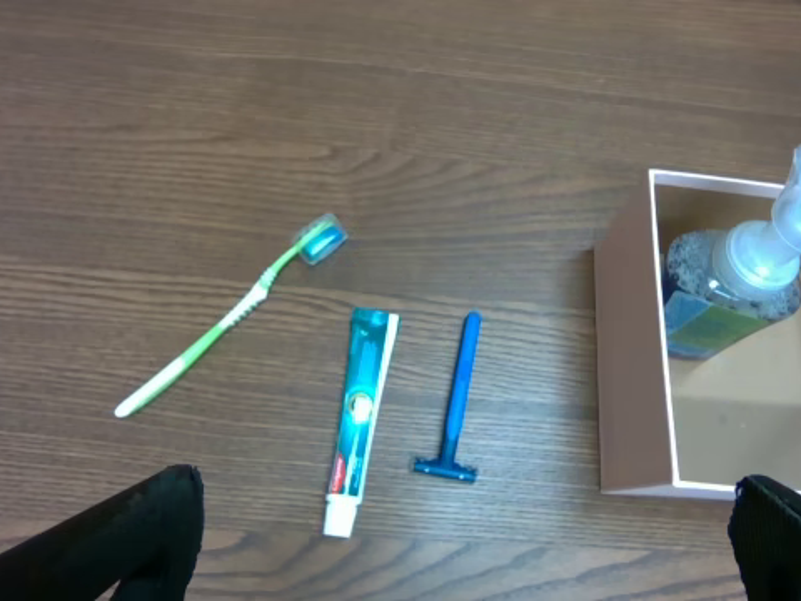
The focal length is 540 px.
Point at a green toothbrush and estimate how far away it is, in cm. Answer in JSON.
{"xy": [322, 236], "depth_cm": 38.7}
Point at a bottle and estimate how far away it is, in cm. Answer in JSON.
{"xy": [730, 269], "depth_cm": 29.5}
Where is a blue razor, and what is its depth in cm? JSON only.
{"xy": [441, 466], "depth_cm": 34.0}
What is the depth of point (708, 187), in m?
0.34
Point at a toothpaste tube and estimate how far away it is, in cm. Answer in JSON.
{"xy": [374, 324], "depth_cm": 37.1}
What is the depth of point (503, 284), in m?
0.40
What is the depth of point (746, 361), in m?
0.41
